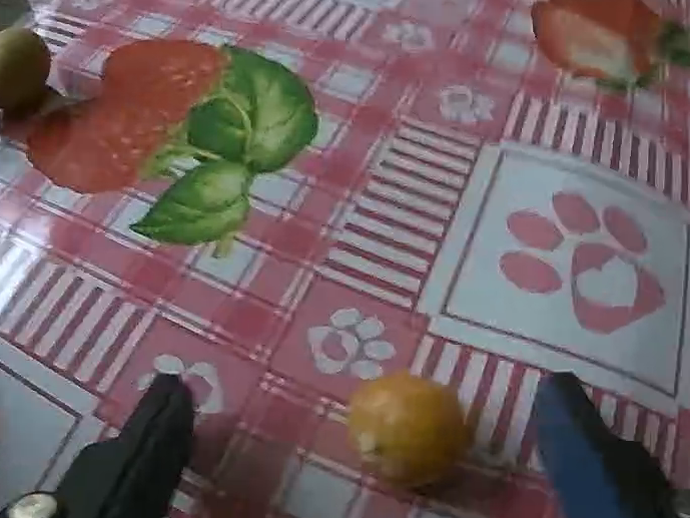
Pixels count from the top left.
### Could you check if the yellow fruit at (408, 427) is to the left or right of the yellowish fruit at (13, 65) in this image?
right

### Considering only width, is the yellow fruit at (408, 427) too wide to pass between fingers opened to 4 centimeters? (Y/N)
N

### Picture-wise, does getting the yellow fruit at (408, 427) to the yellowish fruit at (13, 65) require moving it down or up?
up

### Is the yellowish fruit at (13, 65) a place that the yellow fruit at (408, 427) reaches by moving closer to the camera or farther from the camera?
farther

